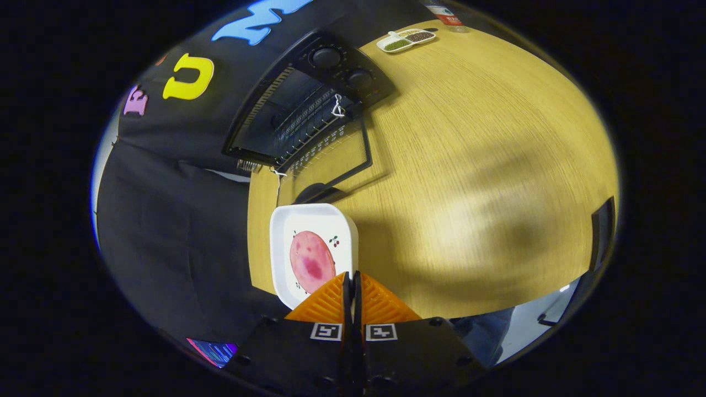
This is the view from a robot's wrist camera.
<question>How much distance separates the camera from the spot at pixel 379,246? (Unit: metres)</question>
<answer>Approximately 0.242 meters.</answer>
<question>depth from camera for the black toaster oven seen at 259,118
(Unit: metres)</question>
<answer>Approximately 0.372 meters.</answer>
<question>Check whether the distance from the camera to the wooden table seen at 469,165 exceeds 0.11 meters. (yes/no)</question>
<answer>yes</answer>
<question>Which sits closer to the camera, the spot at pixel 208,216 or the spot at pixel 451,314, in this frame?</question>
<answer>The spot at pixel 451,314 is closest.</answer>
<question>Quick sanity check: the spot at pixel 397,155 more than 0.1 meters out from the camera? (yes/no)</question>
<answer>yes</answer>
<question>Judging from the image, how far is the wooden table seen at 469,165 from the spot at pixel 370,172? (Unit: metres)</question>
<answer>I'd say 0.139 meters.</answer>
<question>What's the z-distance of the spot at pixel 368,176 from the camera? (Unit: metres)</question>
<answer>0.264 meters, roughly.</answer>
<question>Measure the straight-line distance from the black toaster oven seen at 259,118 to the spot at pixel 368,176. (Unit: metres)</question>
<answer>approx 0.363 meters</answer>
